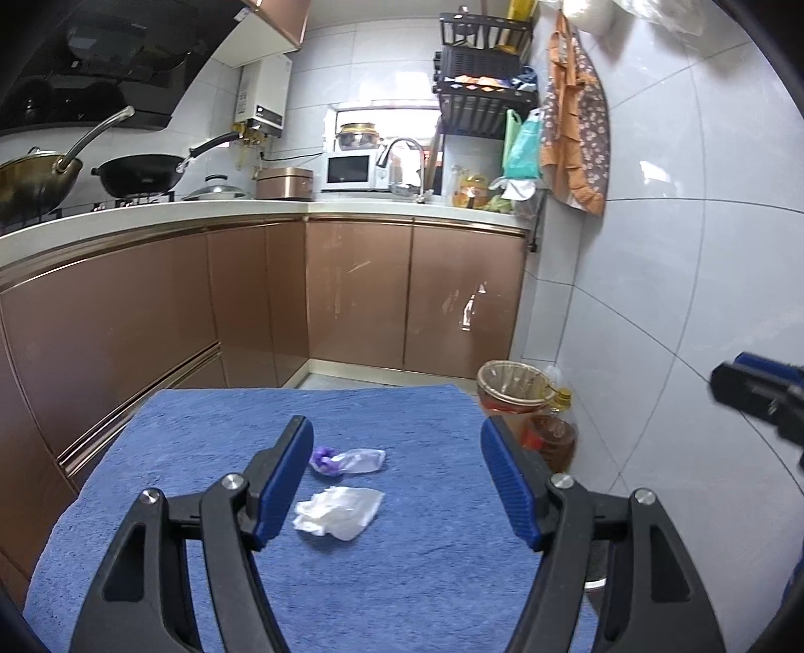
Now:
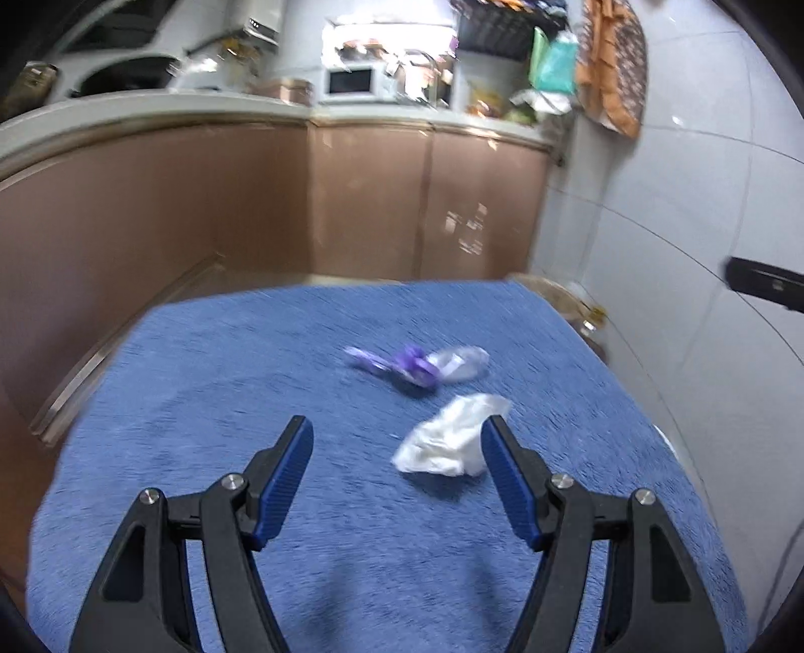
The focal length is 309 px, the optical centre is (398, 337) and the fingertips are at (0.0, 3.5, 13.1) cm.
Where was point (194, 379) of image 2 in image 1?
[181, 450]
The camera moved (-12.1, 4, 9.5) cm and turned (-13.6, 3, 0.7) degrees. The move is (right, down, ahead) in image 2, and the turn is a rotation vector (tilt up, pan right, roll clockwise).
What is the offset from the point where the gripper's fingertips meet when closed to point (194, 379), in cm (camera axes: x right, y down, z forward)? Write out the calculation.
Same point in image 1: (181, 450)
Lens distortion: too large to triangulate
Depth ~ 25.3 cm
Right of the camera ~ -19.9 cm
Down from the camera ~ 4.1 cm
From the fingertips = (right, down, depth) - fingertips = (-19.9, 4.1, 25.3) - (0.0, 3.5, 13.1) = (-19.9, 0.6, 12.2) cm
Is that point where the fingertips would close? no
